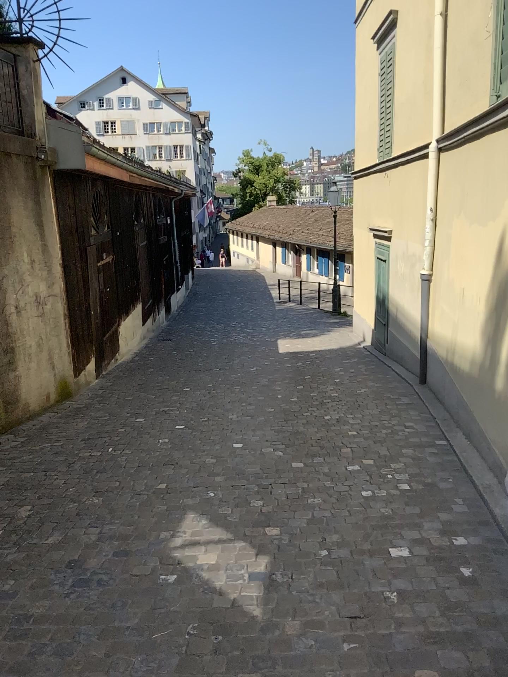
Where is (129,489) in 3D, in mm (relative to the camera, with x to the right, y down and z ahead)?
(-895, 1091, 4031)

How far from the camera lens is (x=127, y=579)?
110 inches

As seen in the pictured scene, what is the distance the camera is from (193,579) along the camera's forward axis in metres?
2.75

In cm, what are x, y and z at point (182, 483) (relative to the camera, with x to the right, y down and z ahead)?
(-52, 106, 407)

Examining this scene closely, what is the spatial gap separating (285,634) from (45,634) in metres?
1.02

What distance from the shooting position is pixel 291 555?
293cm

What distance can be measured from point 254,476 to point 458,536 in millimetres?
1576

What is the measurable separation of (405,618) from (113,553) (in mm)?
1570

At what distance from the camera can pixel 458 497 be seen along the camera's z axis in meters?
3.54

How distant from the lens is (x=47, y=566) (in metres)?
2.99

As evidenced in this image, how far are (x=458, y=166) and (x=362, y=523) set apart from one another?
323 centimetres

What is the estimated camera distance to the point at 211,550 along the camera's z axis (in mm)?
3031

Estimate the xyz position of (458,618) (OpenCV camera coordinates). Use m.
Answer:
(0.84, 1.17, 2.34)

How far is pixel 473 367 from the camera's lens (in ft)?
14.7

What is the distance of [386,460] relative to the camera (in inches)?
170

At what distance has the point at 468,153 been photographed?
180 inches
